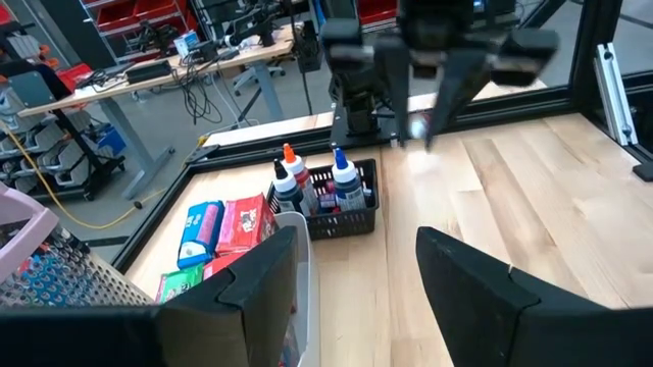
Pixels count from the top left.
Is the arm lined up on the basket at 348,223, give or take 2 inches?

No.

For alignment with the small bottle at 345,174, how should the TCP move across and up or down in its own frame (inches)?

0.3 inches to the right; 2.6 inches down.

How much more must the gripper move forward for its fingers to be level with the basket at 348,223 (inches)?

11.2 inches.

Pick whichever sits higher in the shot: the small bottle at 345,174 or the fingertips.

The small bottle at 345,174.

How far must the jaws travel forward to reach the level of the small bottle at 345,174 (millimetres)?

279 millimetres.

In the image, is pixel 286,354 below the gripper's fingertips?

Yes.

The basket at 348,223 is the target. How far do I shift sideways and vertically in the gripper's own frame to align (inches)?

0.5 inches to the right; 5.2 inches down.

